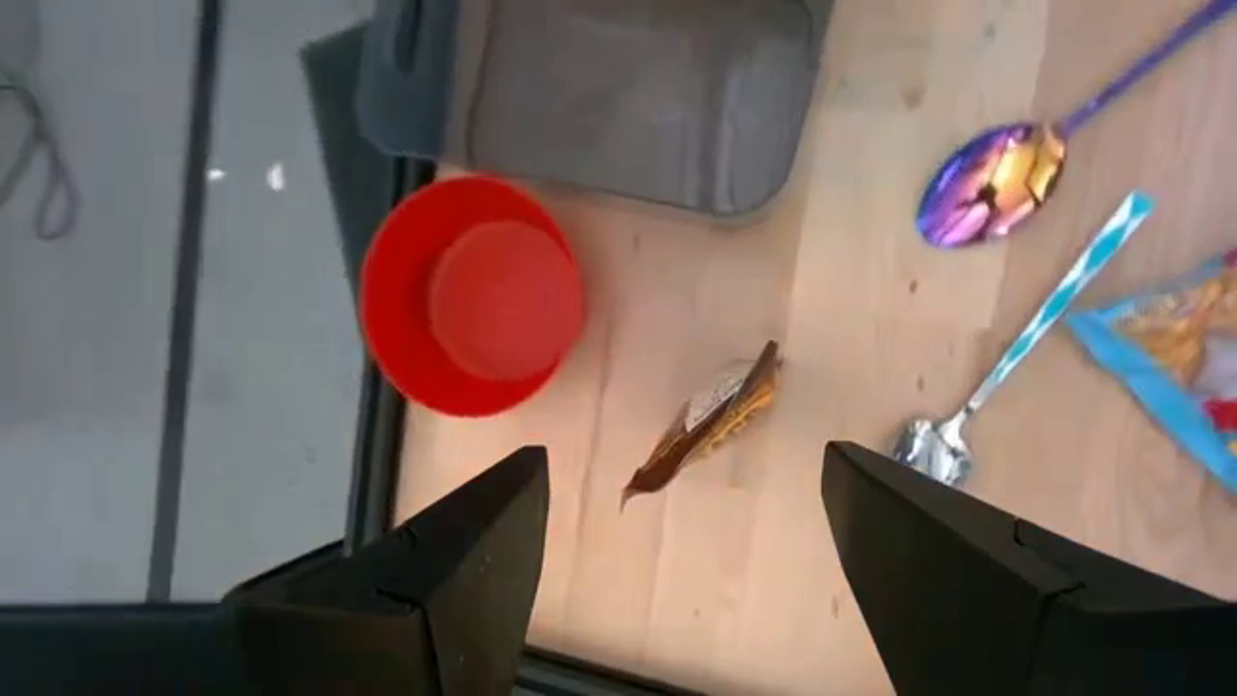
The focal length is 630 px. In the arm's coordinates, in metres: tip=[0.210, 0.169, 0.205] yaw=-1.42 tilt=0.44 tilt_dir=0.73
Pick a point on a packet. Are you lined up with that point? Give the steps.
Packet: at (712, 410)
Spot straight below the gripper: (749, 398)
Gap right in the picture ~ -0.018 m
Gap up in the picture ~ -0.007 m
Picture right, in the arm's axes = (cos(yaw), sin(yaw)) = (cos(-1.42), sin(-1.42)) = (0.150, -0.989)
Picture up, in the arm's axes = (-sin(yaw), cos(yaw)) = (0.989, 0.150)
Move = gap right * picture right + gap up * picture up = -0.018 * (0.150, -0.989) + (-0.007) * (0.989, 0.150) = (-0.010, 0.017) m
Goal = tip + move = (0.210, 0.169) + (-0.010, 0.017) = (0.200, 0.186) m
Distance to move = sqrt((-0.010)**2 + 0.017**2) = 0.01972 m
Lined up (within 0.02 m)? 0.01972 < 0.02, so yes
